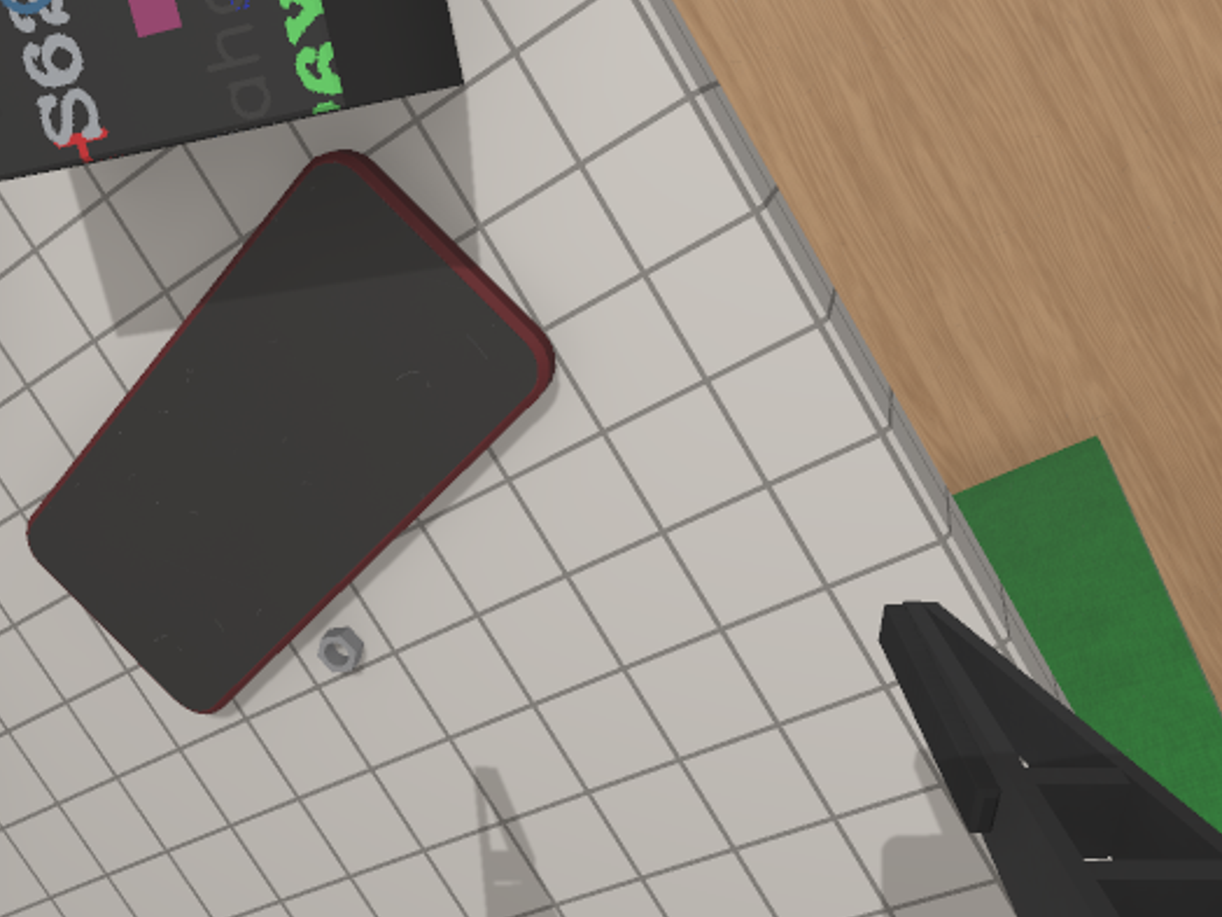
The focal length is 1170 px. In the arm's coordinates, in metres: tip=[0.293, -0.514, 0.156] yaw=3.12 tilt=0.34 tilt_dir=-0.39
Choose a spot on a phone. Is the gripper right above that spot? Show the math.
Phone: pixel (288, 432)
Where the gripper would land: (662, 300)
Gap right in the image: about -0.084 m
Gap up in the image: about -0.037 m
Image right, in the arm's axes = (cos(yaw), sin(yaw)) = (cos(3.12), sin(3.12)) = (-1.000, 0.022)
Image up, in the arm's axes = (-sin(yaw), cos(yaw)) = (-0.022, -1.000)
Move = gap right * image right + gap up * image up = -0.084 * (-1.000, 0.022) + (-0.037) * (-0.022, -1.000) = (0.085, 0.035) m
Target = tip + move = (0.293, -0.514) + (0.085, 0.035) = (0.378, -0.479) m
Length of the move = sqrt(0.085^2 + 0.035^2) = 0.092 m
Lined up (within 0.02 m)? 0.092 >= 0.02, so no
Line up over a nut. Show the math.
Nut: pixel (334, 656)
Where the gripper would land: (662, 300)
Gap right in the image: about -0.078 m
Gap up in the image: about -0.098 m
Image right, in the arm's axes = (cos(yaw), sin(yaw)) = (cos(3.12), sin(3.12)) = (-1.000, 0.022)
Image up, in the arm's axes = (-sin(yaw), cos(yaw)) = (-0.022, -1.000)
Move = gap right * image right + gap up * image up = -0.078 * (-1.000, 0.022) + (-0.098) * (-0.022, -1.000) = (0.080, 0.096) m
Target = tip + move = (0.293, -0.514) + (0.080, 0.096) = (0.373, -0.418) m
Length of the move = sqrt(0.080^2 + 0.096^2) = 0.125 m
Already lined up (within 0.02 m)? 0.125 >= 0.02, so no
